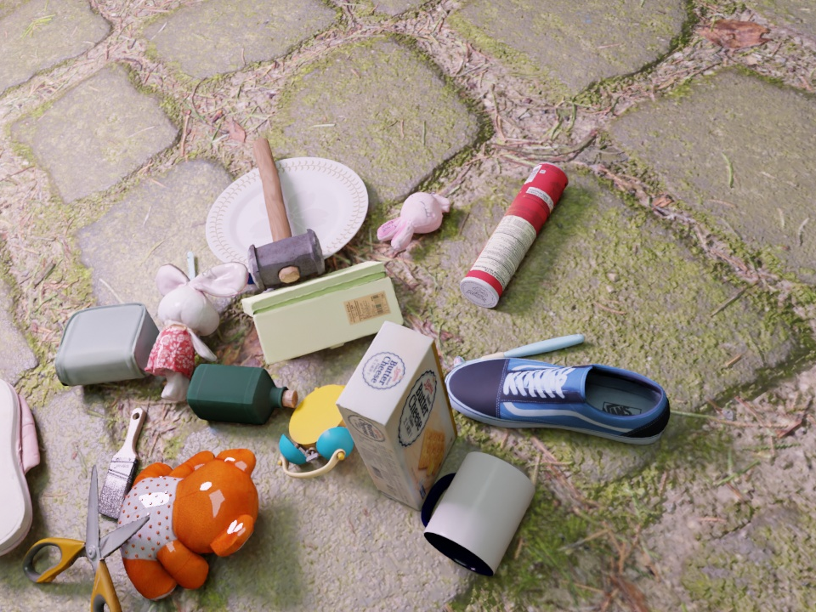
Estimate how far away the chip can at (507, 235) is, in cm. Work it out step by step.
Edges: (554, 164), (471, 302)
Physical size parallel to the image plane ≈ 20.9 cm
Apparent size = √((554 - 471)² + (302 - 164)²) = 161 px
Focal length ≈ 780 px
Depth = focal length · physical size / apparent size = 780 · 20.9 / 161 = 101.3 cm
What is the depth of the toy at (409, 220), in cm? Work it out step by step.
Edges: (446, 198), (392, 254)
Physical size parallel to the image plane ≈ 10.8 cm
Apparent size = √((446 - 392)² + (254 - 198)²) = 78 px
Depth = focal length · physical size / apparent size = 780 · 10.8 / 78 = 108.0 cm
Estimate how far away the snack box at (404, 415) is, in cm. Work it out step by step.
Edges: (436, 346), (366, 469)
Physical size parallel to the image plane ≈ 14.6 cm
Apparent size = √((436 - 366)² + (469 - 346)²) = 142 px
Depth = focal length · physical size / apparent size = 780 · 14.6 / 142 = 80.2 cm
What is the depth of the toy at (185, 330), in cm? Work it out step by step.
Edges: (199, 273), (184, 401)
Physical size parallel to the image plane ≈ 16.9 cm
Apparent size = √((199 - 184)² + (401 - 273)²) = 129 px
Depth = focal length · physical size / apparent size = 780 · 16.9 / 129 = 102.2 cm
